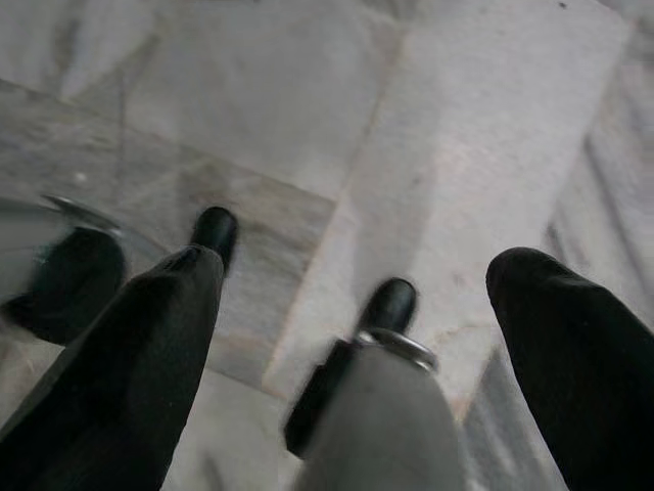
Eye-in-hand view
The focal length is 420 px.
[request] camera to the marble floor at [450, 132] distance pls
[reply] 600 mm
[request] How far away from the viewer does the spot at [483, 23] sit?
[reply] 590 mm
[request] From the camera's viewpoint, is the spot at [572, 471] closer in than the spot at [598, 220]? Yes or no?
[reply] yes
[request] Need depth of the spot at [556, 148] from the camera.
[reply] 594 mm
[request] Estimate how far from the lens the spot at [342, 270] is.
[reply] 618 mm
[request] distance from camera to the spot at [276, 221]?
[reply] 622 mm
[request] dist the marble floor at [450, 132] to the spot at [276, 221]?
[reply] 289 mm
